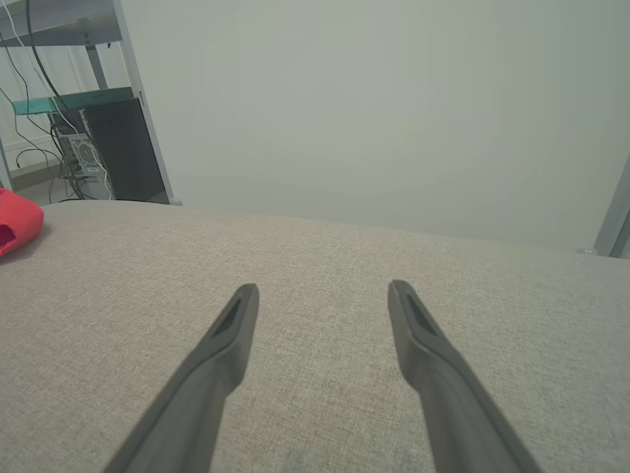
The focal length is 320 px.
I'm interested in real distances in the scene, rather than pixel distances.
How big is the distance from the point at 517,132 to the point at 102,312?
59.8cm

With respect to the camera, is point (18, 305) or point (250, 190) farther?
point (250, 190)

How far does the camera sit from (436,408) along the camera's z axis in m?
0.068

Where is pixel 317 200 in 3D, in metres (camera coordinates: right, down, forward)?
(0.006, -0.079, 0.722)

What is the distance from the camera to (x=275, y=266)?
281 millimetres

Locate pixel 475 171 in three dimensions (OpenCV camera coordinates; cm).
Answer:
(27.8, -11.3, 56.7)

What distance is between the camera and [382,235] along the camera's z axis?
0.335m

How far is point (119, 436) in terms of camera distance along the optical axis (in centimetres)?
14.9

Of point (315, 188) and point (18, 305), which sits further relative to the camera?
point (315, 188)

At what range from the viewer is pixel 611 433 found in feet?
0.441

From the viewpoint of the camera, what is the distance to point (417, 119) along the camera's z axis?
0.572 metres

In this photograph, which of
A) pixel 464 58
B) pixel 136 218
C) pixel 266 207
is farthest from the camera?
pixel 266 207

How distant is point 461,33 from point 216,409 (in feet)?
1.963

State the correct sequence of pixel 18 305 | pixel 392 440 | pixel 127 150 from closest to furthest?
pixel 392 440 < pixel 18 305 < pixel 127 150

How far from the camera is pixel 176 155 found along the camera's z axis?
2.749 feet

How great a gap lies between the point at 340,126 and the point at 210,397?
2.026 feet

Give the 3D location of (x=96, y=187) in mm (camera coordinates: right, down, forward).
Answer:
(-973, -216, 1456)

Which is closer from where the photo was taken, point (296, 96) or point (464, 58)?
point (464, 58)

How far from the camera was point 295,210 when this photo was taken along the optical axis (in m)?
0.757

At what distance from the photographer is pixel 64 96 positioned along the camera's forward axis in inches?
47.67

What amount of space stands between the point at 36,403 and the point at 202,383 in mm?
173

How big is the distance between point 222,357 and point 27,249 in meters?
0.394

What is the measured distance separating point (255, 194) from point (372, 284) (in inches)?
23.04
